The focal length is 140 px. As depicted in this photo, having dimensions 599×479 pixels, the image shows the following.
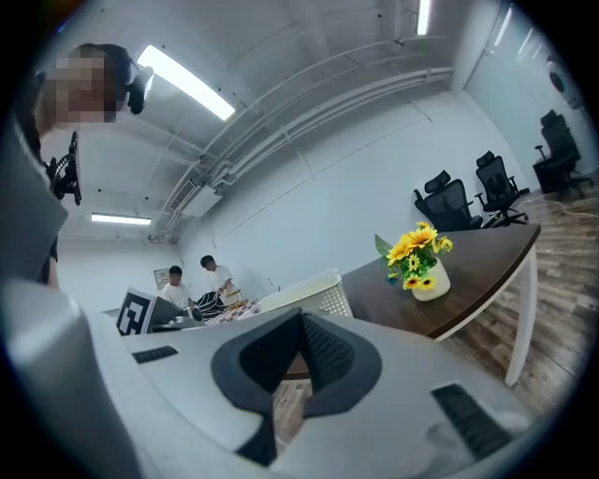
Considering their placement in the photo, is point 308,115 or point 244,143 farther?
point 244,143

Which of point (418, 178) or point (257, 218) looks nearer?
point (418, 178)

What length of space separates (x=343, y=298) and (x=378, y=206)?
1857 mm

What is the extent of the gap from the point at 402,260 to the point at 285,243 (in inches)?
79.86

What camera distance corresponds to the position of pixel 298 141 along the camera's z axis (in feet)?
7.14

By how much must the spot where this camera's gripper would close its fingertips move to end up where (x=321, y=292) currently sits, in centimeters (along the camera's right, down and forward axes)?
(5.7, 8.1, 22.1)

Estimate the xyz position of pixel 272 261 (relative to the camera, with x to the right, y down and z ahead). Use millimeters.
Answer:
(-476, 410, 2329)

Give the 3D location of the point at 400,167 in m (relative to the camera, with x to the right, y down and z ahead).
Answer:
(1.422, -0.997, 1.663)

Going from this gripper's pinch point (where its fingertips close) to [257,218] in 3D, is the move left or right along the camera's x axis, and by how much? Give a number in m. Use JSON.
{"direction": "left", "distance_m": 0.760}

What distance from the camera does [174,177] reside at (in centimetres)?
201.9

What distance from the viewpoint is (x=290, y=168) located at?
7.298 ft

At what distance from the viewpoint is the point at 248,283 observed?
8.199 ft

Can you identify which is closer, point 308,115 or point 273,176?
point 308,115

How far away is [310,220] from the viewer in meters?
2.12

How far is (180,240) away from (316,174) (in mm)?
4121

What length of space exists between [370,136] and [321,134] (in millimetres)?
790

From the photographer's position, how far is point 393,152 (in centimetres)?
168.2

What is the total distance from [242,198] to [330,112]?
81.99 inches

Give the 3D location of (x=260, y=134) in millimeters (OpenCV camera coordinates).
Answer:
(-740, -1889, 2198)

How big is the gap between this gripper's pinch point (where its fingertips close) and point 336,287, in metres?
0.25

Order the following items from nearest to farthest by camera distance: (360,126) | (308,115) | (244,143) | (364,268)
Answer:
(364,268)
(308,115)
(360,126)
(244,143)

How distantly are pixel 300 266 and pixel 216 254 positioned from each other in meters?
1.93

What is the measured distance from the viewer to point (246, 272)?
2511 millimetres

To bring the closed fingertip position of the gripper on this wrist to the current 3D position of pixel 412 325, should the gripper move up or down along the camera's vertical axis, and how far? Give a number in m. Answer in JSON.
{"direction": "down", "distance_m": 0.121}

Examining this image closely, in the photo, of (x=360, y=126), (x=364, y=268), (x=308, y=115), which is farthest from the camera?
(x=360, y=126)

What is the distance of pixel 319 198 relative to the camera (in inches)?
81.50

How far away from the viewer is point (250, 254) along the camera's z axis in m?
2.48
